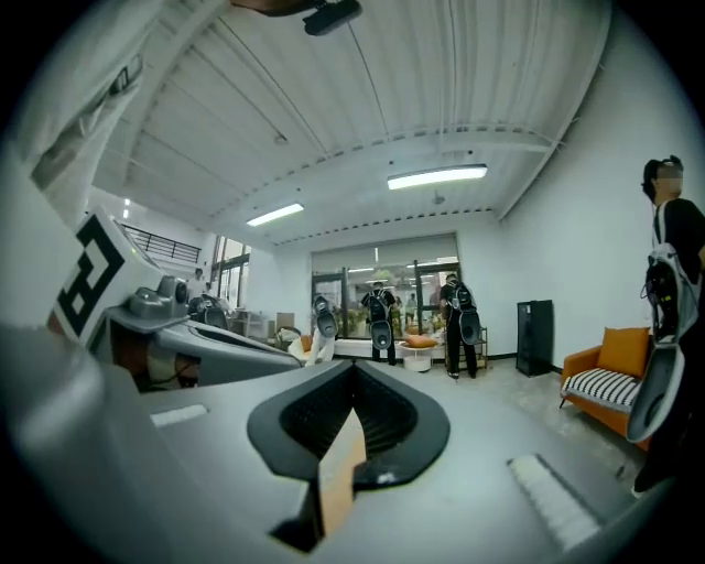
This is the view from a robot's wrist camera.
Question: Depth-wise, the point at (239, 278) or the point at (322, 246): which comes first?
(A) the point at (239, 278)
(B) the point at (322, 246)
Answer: B

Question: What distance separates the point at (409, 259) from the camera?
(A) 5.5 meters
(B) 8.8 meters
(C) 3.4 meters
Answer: C

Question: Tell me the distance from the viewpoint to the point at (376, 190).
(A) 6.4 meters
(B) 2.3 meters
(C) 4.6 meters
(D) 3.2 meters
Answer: B

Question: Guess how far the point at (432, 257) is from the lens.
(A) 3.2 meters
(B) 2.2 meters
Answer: A

